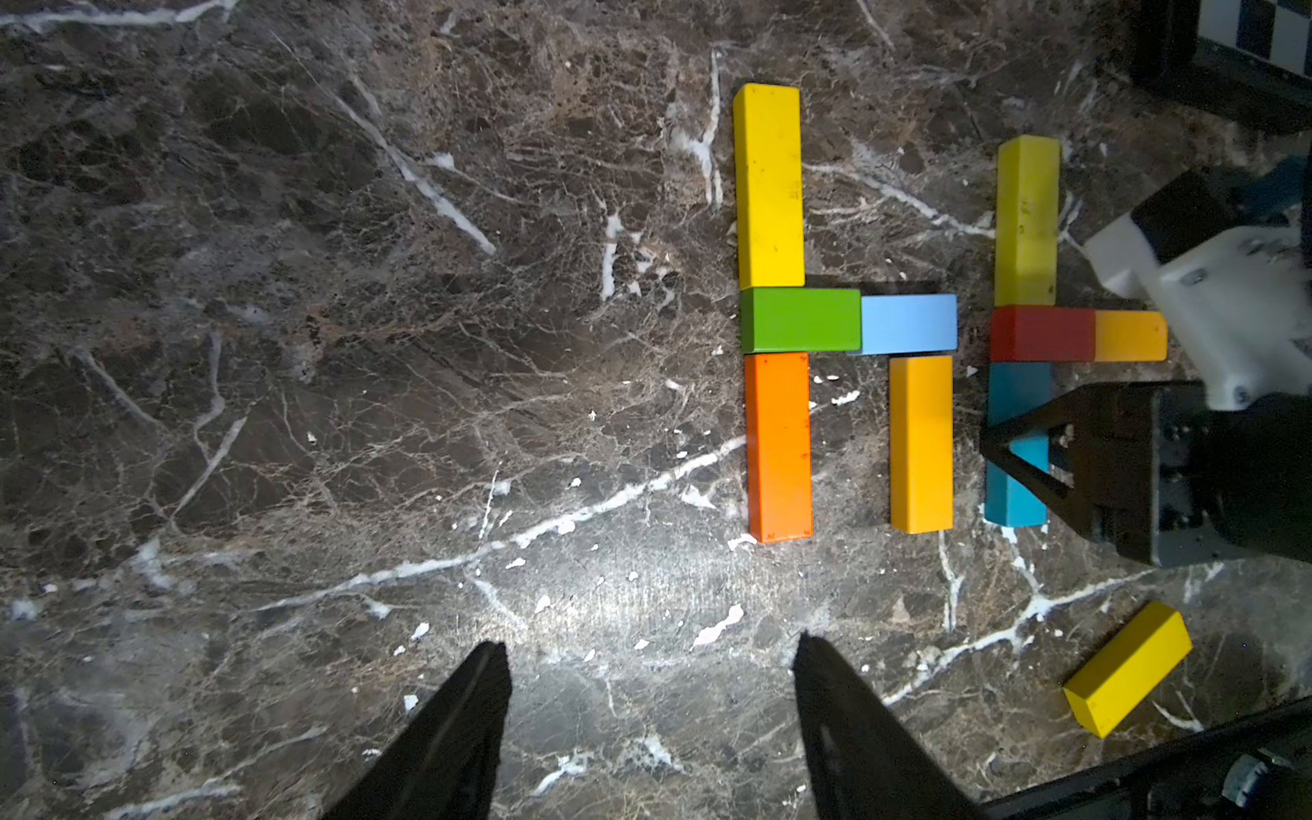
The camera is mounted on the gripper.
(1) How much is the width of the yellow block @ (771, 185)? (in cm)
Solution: Approximately 3.4cm.
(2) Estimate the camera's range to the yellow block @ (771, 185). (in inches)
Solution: 8.8in, roughly.
